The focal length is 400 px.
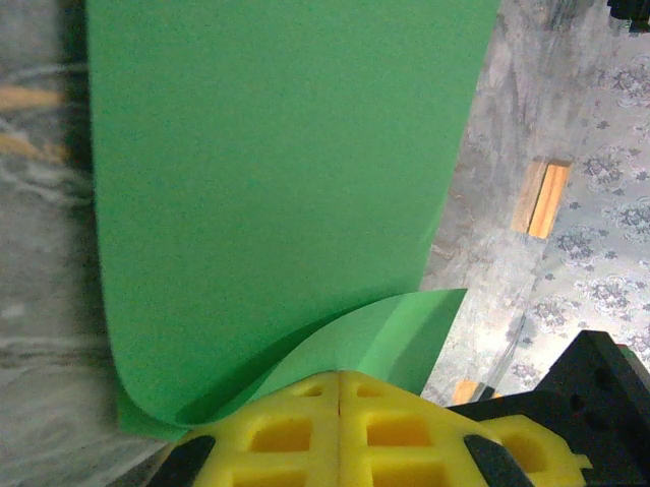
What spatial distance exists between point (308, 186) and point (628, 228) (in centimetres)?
64.5

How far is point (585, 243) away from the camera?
1.915 feet

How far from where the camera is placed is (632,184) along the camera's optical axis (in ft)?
1.77

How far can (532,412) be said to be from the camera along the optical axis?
0.369ft

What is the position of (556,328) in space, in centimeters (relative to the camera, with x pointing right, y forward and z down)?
(36.8, 62.4, 13.6)

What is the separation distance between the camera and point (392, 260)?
10.6 centimetres

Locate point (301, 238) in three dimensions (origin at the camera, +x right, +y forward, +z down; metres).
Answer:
(-0.004, 0.071, -0.001)

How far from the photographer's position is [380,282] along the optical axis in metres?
0.10

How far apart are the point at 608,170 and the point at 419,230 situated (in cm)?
58.3

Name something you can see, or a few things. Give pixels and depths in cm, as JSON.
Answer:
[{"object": "paper", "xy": [276, 183], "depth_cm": 6.2}]

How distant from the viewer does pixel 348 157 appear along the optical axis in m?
0.07

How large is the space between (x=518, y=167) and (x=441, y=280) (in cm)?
9.9

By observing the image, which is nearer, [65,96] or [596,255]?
[65,96]

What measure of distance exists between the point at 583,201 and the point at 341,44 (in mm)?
637

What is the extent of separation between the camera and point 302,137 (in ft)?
0.21

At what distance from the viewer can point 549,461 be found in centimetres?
10.0

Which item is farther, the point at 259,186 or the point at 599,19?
the point at 599,19

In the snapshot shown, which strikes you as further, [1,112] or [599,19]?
[599,19]
